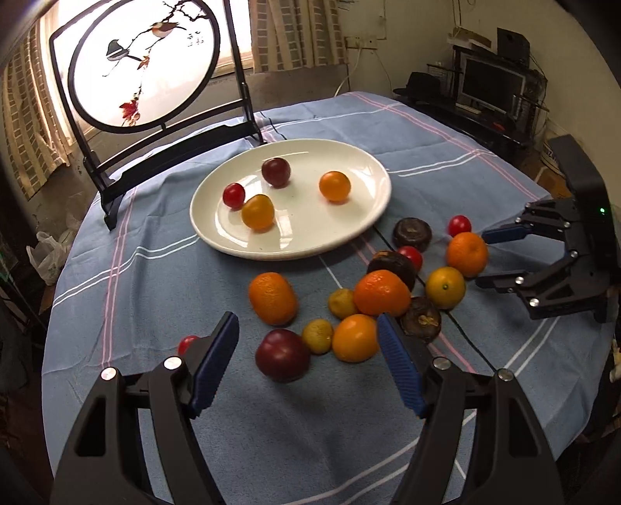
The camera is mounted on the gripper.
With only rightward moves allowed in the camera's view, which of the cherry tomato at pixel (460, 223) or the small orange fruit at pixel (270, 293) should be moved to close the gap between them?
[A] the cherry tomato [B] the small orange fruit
[B] the small orange fruit
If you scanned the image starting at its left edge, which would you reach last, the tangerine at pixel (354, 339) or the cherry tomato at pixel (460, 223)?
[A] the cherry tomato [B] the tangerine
[A] the cherry tomato
